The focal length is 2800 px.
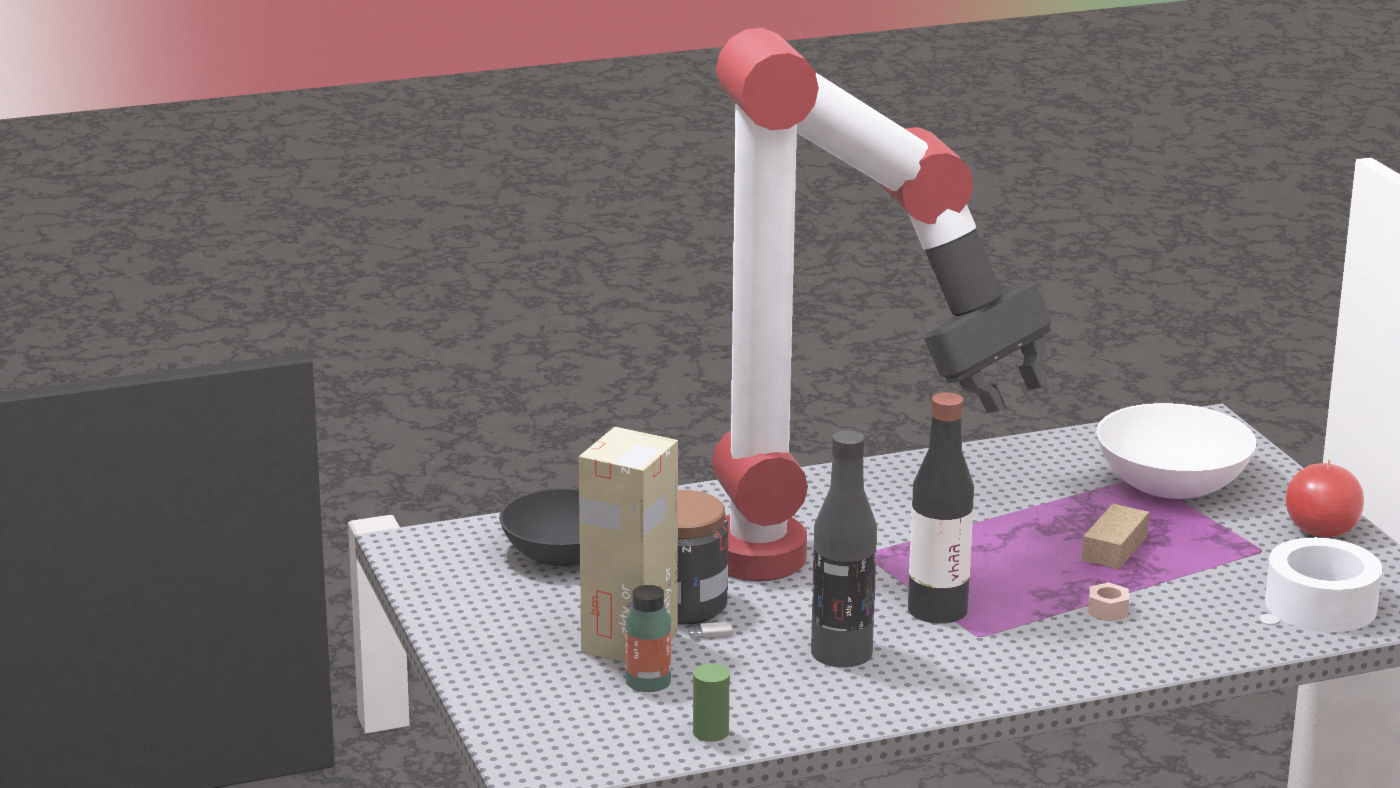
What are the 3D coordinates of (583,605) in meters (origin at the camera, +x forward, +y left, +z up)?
(2.696, 0.112, -0.204)

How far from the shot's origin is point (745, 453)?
2.818 m

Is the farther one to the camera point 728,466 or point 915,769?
point 915,769

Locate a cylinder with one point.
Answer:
(711, 702)

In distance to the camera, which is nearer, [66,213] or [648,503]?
[648,503]

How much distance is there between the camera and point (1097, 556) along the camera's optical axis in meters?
2.886

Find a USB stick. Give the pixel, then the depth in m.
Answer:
[711,630], 2.741 m

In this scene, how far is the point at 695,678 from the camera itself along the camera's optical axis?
2553 mm

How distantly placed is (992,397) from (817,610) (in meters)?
0.338

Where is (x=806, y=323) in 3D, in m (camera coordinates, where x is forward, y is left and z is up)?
(5.820, -0.221, 0.146)

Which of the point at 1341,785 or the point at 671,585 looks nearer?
the point at 671,585

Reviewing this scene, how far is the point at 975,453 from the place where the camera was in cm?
313.2

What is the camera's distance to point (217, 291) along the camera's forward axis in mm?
5958

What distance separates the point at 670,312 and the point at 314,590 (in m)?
1.892

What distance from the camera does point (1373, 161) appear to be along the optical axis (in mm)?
3196

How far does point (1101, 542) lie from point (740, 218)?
51.7 cm

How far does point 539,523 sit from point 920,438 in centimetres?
245.0

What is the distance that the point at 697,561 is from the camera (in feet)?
8.980

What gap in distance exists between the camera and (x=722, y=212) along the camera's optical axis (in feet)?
21.032
